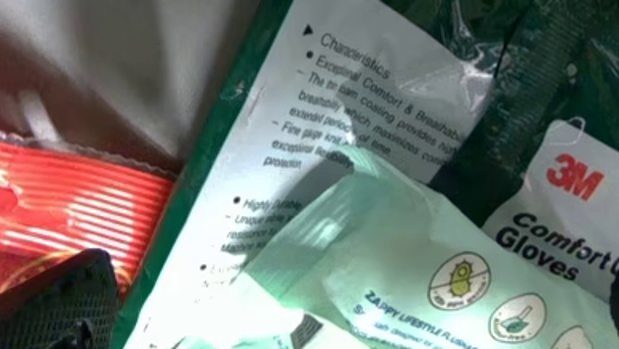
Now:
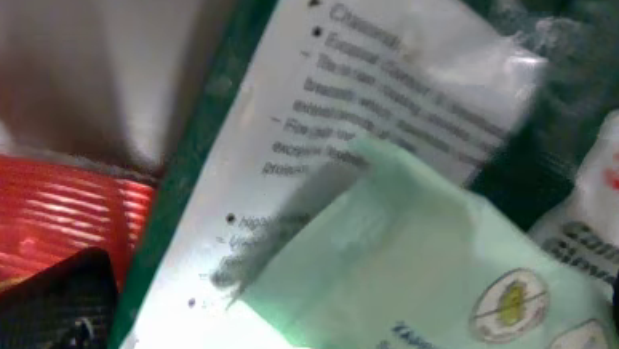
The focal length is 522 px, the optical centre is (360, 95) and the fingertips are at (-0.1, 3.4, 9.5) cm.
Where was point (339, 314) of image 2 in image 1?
[323, 284]
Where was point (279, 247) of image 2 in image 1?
[275, 230]
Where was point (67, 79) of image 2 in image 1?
[110, 87]
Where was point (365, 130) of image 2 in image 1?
[348, 133]
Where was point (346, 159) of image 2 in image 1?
[331, 157]
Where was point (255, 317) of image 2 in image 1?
[255, 285]
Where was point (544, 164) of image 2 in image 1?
[496, 163]
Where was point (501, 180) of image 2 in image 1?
[459, 176]
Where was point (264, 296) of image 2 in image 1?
[263, 270]
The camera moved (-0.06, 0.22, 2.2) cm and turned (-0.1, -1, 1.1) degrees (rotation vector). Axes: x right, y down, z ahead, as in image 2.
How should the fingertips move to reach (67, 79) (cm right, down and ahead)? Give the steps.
In image 1: (110, 87)
Lens distortion: small
Corrected for the turn = (110, 87) rotated by (0.1, 1, -1.1) degrees = (121, 91)
Disparity in x = 121 - 67 = 54 px
Pixels from centre = 121 - 360 = -239 px
Depth = (focal length × move right - pixels from centre × move ahead) / disparity = (522 × (-0.06) - (-239) × 2.2) / 54 = (-31.32 - (-525.8)) / 54 = 494.48 / 54 = 9.2 cm
Right of the camera = (x - centre x) × depth / focal length = (67 - 360) × 9.2 / 522 = -5.2 cm
Down from the camera = (y - centre y) × depth / focal length = (79 - 95) × 9.2 / 522 = -0.3 cm
From the fingertips = (right, down, depth) - fingertips = (-5.2, -0.3, 9.2) - (-0.1, 3.4, 9.5) = (-5.1, -3.7, -0.3) cm
Between the fingers? no
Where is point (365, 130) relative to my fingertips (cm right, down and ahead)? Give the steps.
In image 1: (348, 133)
Lens distortion: small
Corrected for the turn = (348, 133) rotated by (0.1, 1, -1.1) degrees = (358, 132)
Disparity in x = 358 - 365 = -7 px, too small to triangulate
Depth by eye ≈ 8.3 cm
Right of the camera = (x - centre x) × depth / focal length = (365 - 360) × 8.3 / 522 = 0.1 cm
Down from the camera = (y - centre y) × depth / focal length = (130 - 95) × 8.3 / 522 = 0.6 cm
From the fingertips = (right, down, depth) - fingertips = (0.1, 0.6, 8.3) - (-0.1, 3.4, 9.5) = (0.2, -2.8, -1.2) cm
Between the fingers? no
